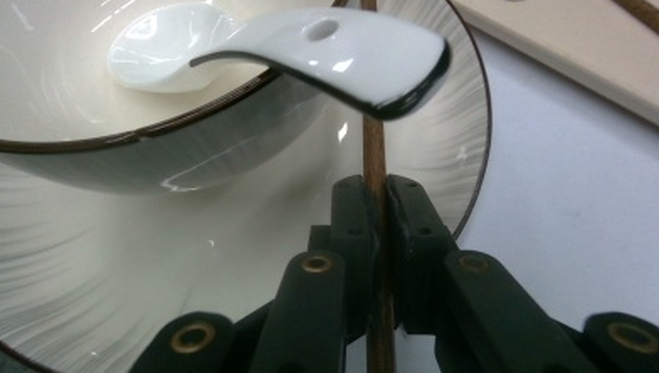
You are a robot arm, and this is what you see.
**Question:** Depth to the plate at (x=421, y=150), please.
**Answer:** It's about 13.3 cm away.

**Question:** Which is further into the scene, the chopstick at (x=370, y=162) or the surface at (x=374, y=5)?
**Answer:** The surface at (x=374, y=5) is deeper.

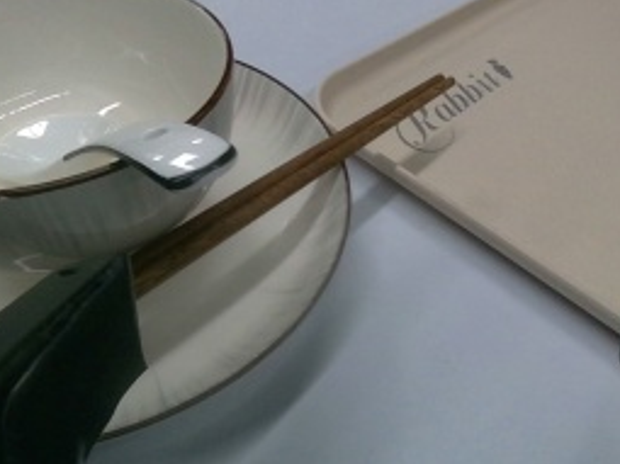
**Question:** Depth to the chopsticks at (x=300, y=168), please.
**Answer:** It's about 18.7 cm away.

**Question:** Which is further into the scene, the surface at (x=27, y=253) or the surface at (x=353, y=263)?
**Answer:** The surface at (x=353, y=263) is deeper.

